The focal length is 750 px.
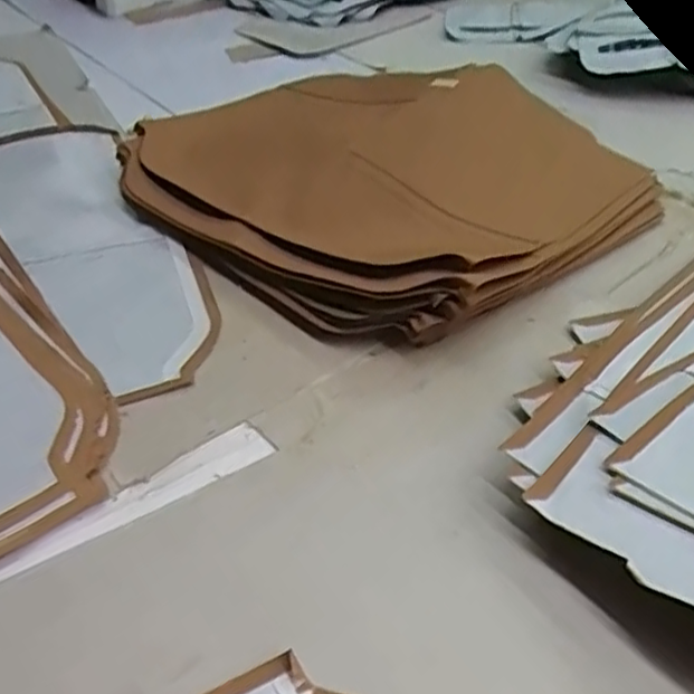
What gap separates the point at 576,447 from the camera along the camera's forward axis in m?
0.41

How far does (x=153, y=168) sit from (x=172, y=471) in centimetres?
33.6

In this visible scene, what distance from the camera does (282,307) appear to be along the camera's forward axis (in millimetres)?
562

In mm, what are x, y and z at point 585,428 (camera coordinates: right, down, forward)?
(134, 46, 421)

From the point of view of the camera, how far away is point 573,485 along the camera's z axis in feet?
1.28

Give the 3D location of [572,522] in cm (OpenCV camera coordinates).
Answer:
(11.2, 8.7, 37.2)

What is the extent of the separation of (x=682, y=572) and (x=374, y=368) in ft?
0.76

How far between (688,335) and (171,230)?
412mm

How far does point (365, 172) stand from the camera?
0.66 meters

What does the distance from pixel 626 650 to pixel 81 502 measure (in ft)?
0.96

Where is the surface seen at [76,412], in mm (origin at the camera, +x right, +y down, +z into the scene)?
(-169, 41, 465)

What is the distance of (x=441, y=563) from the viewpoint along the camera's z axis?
39.4 cm

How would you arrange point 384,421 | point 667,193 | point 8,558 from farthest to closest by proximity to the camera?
point 667,193, point 384,421, point 8,558

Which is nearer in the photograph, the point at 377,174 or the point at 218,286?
the point at 218,286

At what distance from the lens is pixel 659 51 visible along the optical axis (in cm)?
82.3

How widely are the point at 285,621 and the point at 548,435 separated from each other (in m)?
0.18

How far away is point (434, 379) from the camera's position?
0.49 m

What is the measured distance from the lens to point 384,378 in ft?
1.62

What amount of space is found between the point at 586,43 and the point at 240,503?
2.334ft

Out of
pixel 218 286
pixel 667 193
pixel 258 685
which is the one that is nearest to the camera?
pixel 258 685

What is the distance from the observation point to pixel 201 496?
42.3 cm

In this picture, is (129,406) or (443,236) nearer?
(129,406)

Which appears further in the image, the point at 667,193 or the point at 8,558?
the point at 667,193
